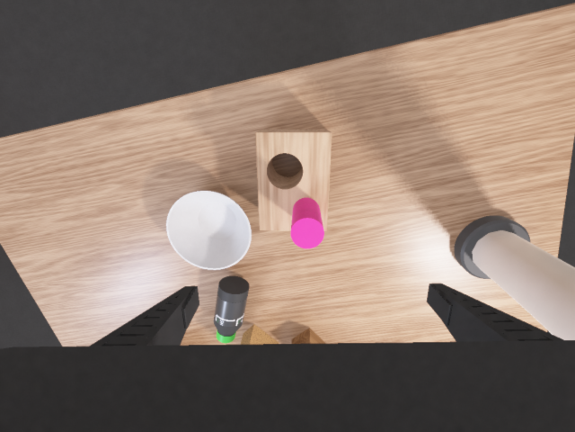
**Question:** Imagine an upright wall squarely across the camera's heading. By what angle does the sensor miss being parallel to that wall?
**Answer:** 70°

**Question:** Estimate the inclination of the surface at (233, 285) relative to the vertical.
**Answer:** 0°

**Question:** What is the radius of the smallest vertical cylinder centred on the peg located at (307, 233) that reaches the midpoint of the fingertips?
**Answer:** 3.8cm

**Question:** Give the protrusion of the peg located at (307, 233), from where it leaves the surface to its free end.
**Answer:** 6.6cm

